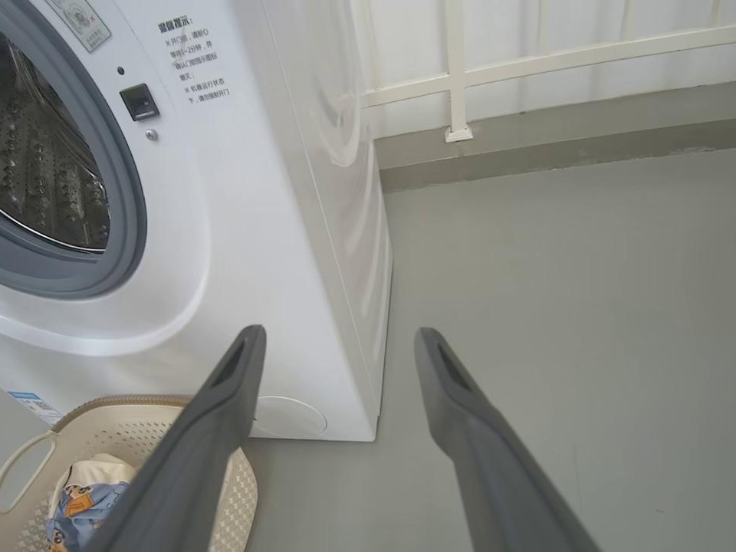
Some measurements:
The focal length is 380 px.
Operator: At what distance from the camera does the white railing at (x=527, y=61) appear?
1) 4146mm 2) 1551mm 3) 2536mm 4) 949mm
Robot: 4) 949mm
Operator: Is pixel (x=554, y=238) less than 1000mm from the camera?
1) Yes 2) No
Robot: 1) Yes
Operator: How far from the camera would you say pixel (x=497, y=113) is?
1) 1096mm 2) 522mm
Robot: 1) 1096mm
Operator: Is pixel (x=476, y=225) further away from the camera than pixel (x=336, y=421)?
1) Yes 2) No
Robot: 1) Yes
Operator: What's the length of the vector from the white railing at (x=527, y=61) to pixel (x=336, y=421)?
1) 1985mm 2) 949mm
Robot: 2) 949mm
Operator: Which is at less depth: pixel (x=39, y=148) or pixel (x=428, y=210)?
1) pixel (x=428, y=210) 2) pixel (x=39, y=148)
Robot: 2) pixel (x=39, y=148)
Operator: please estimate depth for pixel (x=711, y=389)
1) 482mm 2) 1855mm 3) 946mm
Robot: 1) 482mm
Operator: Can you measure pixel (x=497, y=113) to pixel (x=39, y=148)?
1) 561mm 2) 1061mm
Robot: 2) 1061mm
